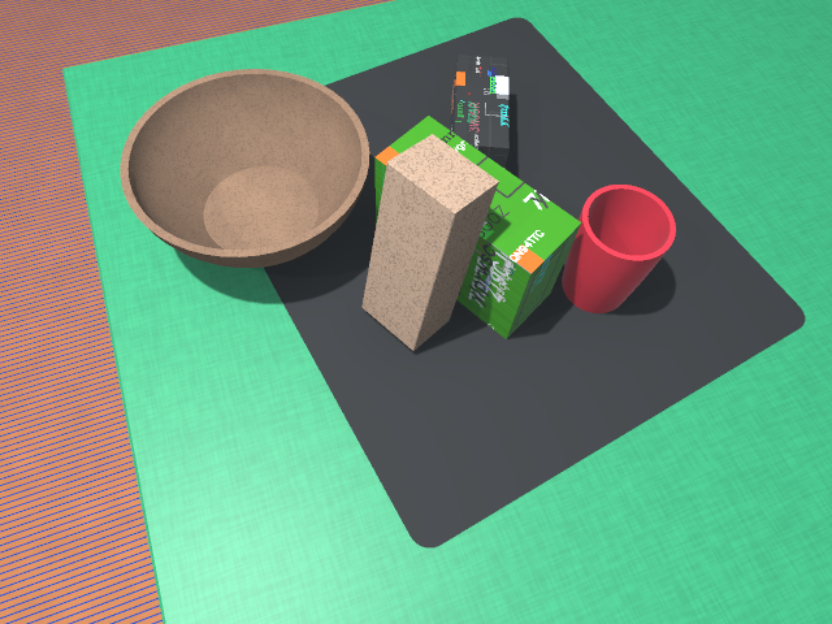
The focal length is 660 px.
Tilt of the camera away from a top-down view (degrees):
29
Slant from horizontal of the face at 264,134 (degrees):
54
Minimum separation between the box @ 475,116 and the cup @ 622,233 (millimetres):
76
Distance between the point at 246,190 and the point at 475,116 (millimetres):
172
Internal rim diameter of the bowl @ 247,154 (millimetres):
145
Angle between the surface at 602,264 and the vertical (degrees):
3
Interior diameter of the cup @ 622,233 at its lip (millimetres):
49
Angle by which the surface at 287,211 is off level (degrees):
0
